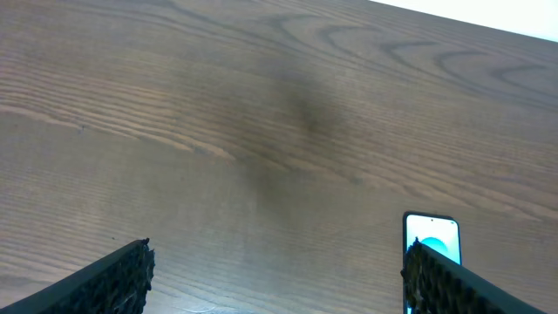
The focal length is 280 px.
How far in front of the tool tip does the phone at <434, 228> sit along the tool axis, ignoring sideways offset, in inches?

9.0in.

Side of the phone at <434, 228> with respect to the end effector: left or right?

Right.

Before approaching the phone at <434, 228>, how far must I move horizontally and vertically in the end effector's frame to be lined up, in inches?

8.1in to the right / 7.1in down.

